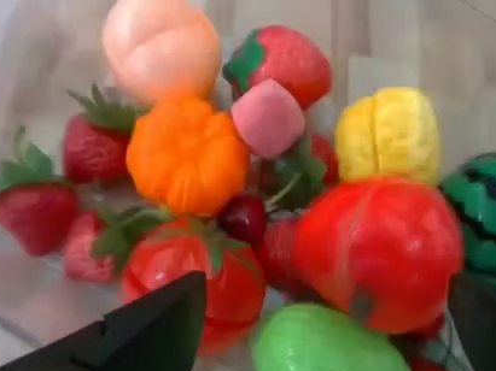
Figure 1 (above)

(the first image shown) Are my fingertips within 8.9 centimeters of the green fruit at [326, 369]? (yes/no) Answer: Yes
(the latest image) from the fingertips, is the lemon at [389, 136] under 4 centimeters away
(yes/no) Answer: No
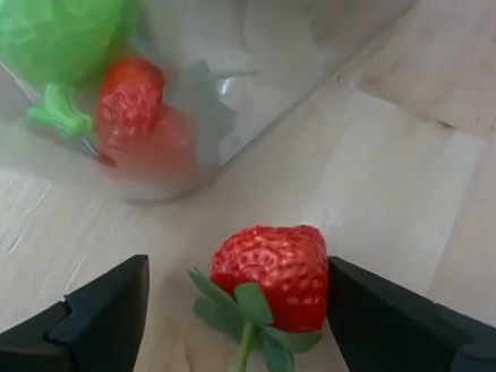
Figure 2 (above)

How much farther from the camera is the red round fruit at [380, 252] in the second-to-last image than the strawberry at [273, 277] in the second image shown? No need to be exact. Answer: 4 centimeters
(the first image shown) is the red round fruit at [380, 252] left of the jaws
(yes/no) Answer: No
